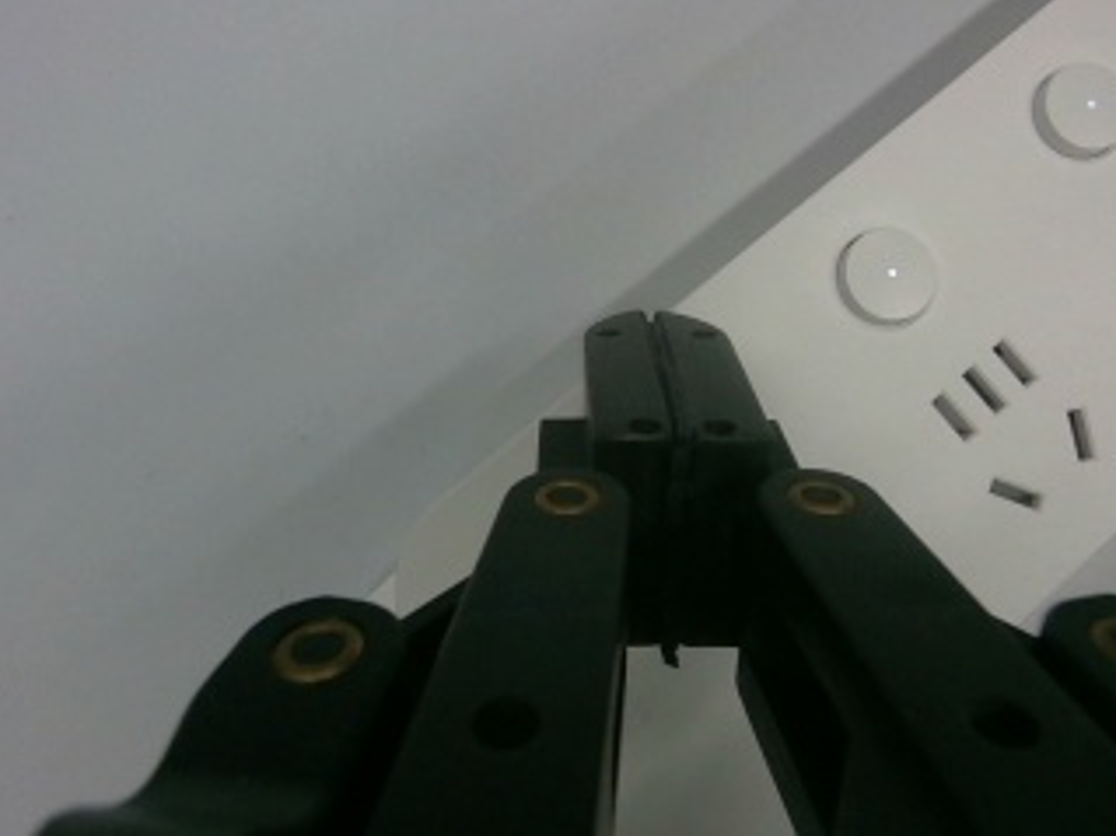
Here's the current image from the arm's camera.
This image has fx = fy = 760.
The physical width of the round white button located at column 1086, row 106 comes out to 14 mm.
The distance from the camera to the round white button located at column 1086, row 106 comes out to 120 mm.
